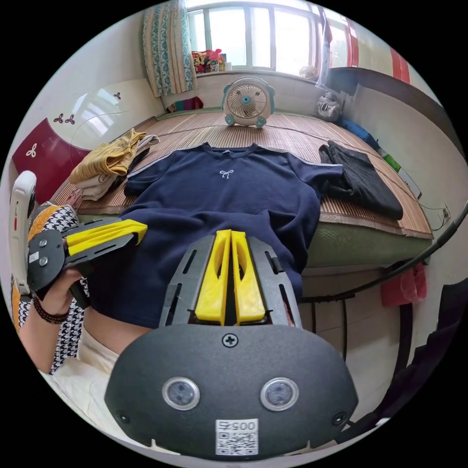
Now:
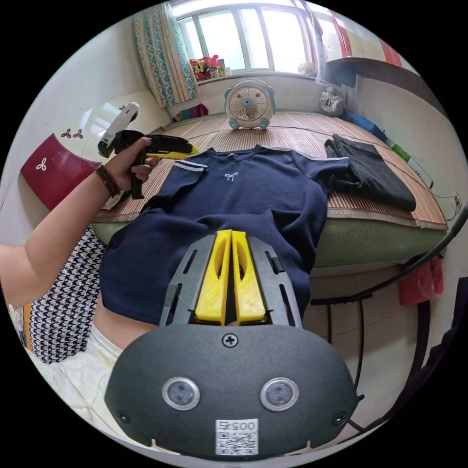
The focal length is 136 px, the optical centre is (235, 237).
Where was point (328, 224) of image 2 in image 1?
[319, 227]
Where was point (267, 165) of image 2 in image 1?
[263, 165]
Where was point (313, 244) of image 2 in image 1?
[305, 246]
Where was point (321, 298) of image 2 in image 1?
[307, 296]
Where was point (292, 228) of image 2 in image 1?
[287, 230]
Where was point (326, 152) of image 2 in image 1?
[320, 157]
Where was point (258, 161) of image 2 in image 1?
[254, 160]
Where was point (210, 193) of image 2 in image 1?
[205, 190]
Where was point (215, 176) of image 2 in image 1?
[210, 172]
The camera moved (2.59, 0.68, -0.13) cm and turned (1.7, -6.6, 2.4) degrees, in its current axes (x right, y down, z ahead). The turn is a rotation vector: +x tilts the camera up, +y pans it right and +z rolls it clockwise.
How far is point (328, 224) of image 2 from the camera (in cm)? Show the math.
In image 1: (319, 227)
Lens distortion: too large to triangulate
Depth by eye ≈ 29.9 cm
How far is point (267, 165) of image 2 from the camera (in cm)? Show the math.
In image 1: (263, 165)
Lens distortion: too large to triangulate
Depth by eye ≈ 44.1 cm
